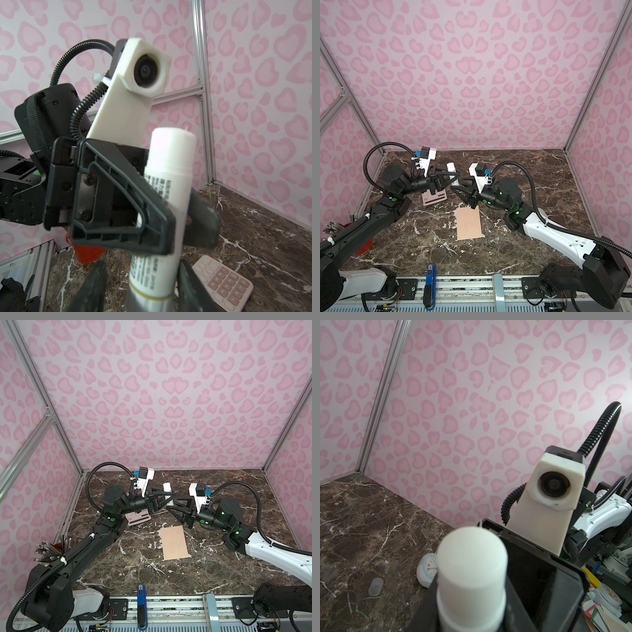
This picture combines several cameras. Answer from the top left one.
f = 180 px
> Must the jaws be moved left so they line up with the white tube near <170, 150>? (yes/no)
no
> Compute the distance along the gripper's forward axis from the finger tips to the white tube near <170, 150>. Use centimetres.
1.3
